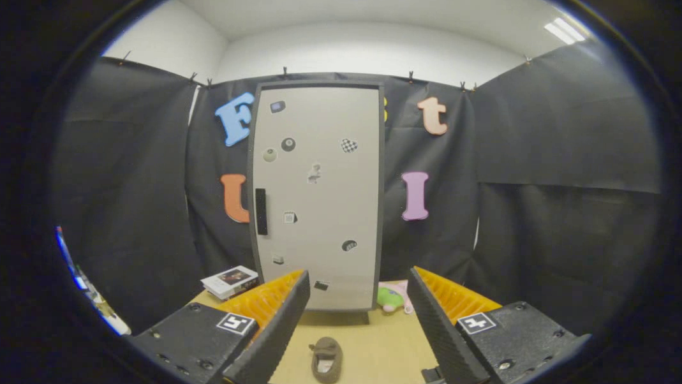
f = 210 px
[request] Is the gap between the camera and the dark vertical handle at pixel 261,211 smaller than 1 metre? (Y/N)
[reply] Y
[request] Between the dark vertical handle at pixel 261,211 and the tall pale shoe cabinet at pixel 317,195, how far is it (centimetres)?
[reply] 15.6 centimetres
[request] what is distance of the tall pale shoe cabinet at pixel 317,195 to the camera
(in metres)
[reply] 0.504 metres
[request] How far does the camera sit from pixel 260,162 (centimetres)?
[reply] 49.2 centimetres
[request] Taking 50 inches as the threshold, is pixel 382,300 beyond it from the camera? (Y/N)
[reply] N
